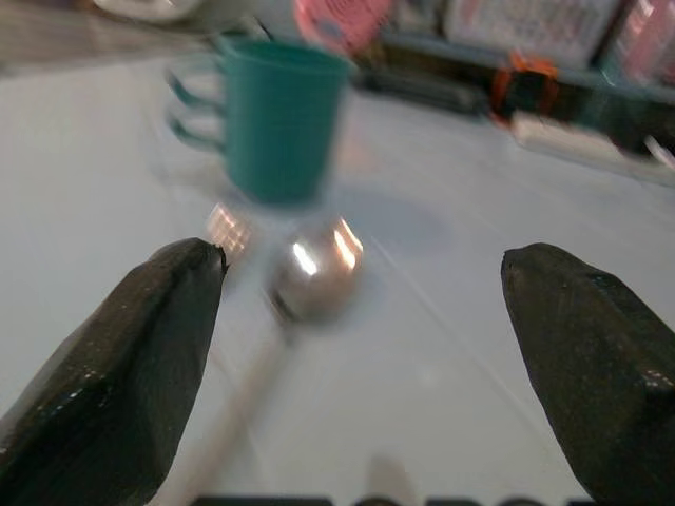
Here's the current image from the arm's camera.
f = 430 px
Query: Looking at this photo, is the mug @ column 276, row 118 farther from the camera than the spot at column 244, row 458? (Y/N)
Result: Y
Query: Estimate how far the mug @ column 276, row 118 lies from the spot at column 94, row 324 in the physical scene. A rough figure will do. Tell me briefly.
Result: Somewhere around 19cm.
Query: Would you say the spot at column 305, row 33 lies more than 50cm from where the camera is? (Y/N)
Result: Y
